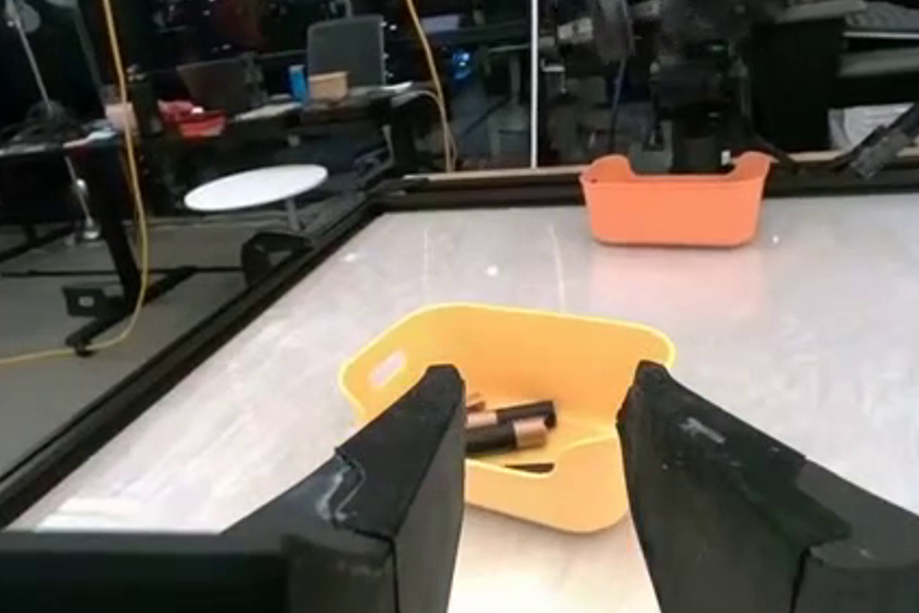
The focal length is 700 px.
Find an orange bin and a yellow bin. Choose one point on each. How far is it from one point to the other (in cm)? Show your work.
Orange bin: at (649, 209), depth ≈ 60.7 cm
Yellow bin: at (532, 356), depth ≈ 39.6 cm
Difference across the image ≈ 16.2 cm
Depth difference = 60.7 - 39.6 = 21.1 cm
Distance = √(difference across the image² + depth difference²) = √(16.2² + 21.1²) = 26.6 cm
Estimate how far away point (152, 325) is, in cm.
290.9
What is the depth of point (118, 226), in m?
2.872
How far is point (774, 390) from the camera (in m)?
0.392
